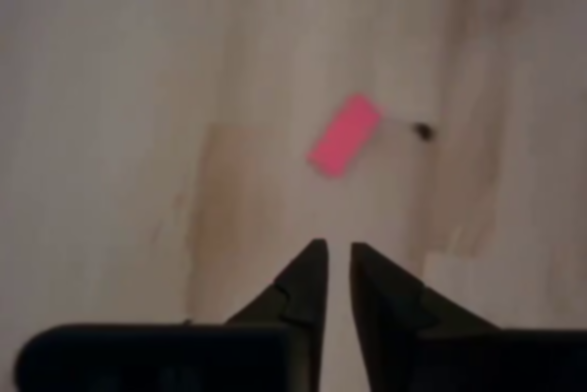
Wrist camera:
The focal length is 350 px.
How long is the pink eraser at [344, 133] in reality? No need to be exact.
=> 2 inches
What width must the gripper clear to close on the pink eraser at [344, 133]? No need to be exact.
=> 1 inch
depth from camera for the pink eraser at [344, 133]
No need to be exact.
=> 8 inches
